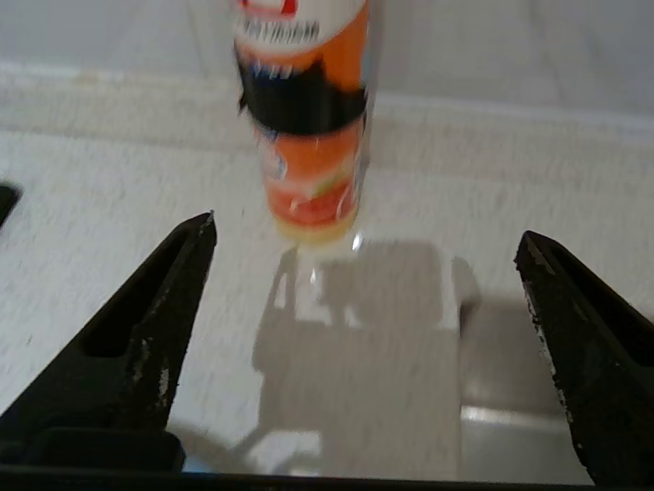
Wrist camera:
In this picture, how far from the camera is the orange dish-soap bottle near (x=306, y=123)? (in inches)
It's roughly 8.2 inches from the lens.

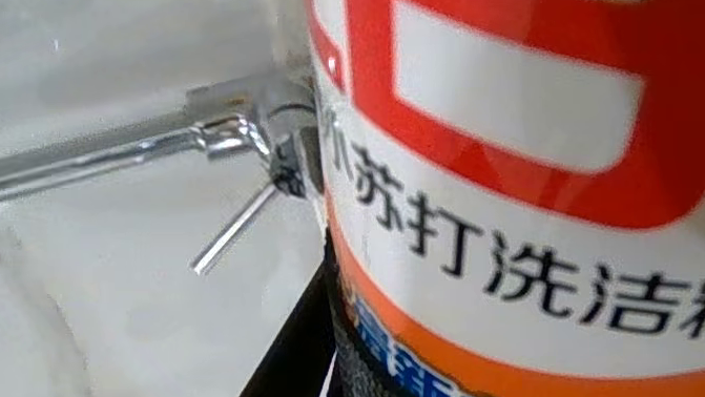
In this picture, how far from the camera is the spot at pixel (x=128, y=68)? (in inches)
It's roughly 18.9 inches from the lens.

